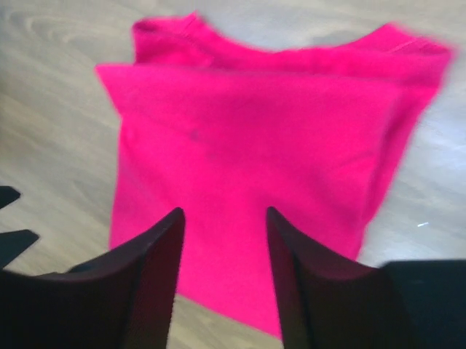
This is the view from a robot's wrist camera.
Distance from the claw tips to the pink cloth at 237,130 is estimated at 85 millimeters.
